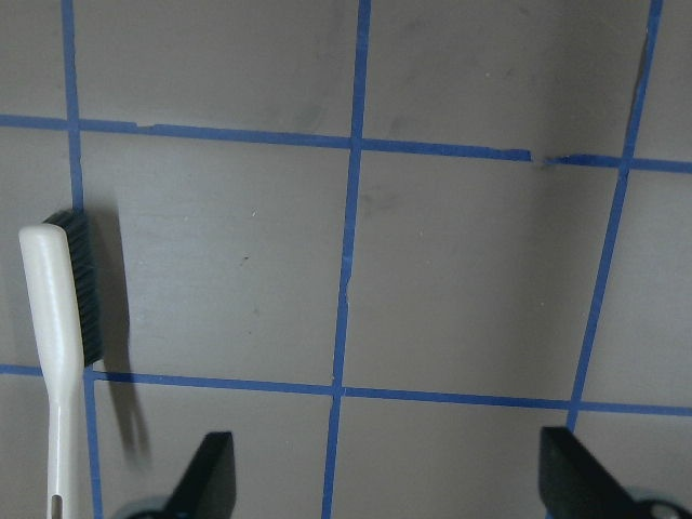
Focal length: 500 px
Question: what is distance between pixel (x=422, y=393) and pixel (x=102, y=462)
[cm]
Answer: 33.7 centimetres

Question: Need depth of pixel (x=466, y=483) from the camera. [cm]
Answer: 52.5 centimetres

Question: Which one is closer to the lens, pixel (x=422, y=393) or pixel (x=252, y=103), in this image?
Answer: pixel (x=252, y=103)

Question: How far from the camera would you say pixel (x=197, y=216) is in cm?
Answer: 45.1 centimetres

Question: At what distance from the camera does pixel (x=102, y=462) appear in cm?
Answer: 51.8 centimetres

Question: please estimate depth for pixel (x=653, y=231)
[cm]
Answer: 45.6 centimetres

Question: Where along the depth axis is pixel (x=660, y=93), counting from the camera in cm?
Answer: 42.4 centimetres

